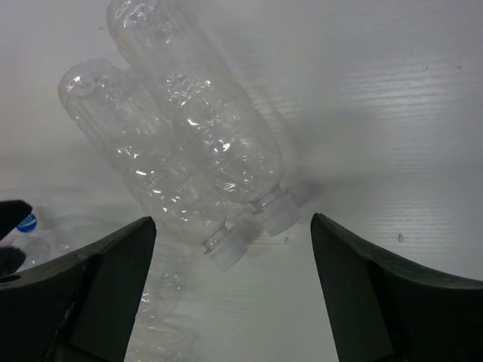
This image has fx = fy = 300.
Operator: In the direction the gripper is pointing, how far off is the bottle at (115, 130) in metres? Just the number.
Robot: 0.124
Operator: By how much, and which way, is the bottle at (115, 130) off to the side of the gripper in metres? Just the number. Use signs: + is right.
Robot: -0.107
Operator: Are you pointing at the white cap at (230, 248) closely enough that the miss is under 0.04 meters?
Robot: no
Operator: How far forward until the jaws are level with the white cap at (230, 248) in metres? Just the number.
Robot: 0.035
